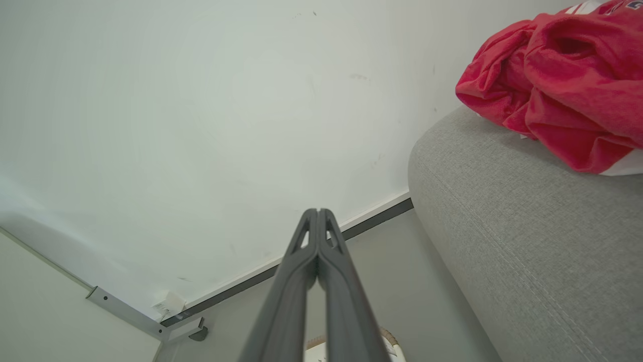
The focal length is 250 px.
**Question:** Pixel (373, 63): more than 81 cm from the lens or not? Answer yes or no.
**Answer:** No.

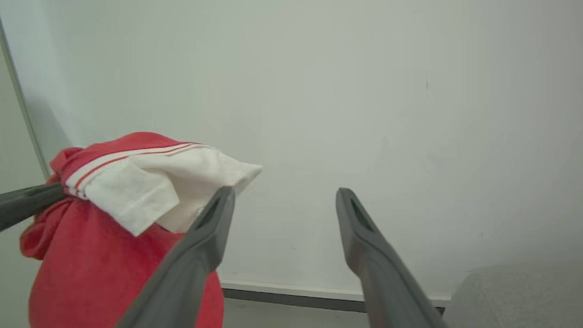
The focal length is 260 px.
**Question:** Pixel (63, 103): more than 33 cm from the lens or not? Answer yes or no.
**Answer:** Yes.

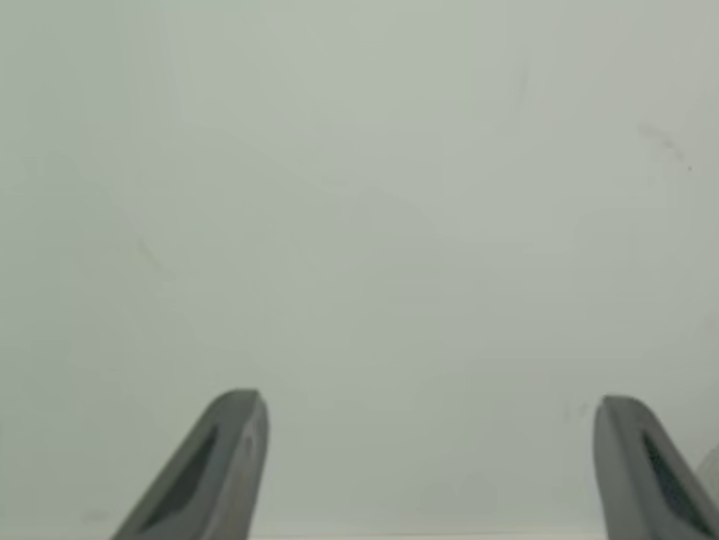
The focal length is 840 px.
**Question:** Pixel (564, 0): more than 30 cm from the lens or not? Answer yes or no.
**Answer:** Yes.

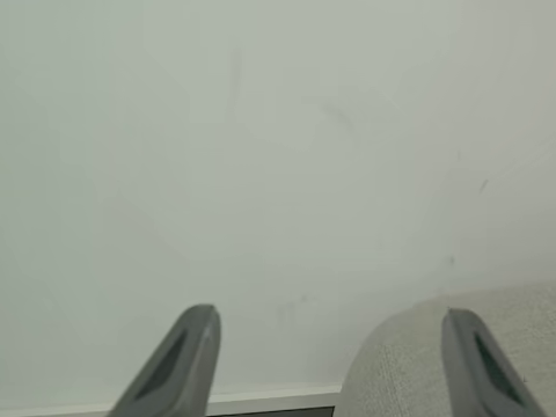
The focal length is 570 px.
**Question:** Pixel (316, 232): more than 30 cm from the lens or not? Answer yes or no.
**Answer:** Yes.

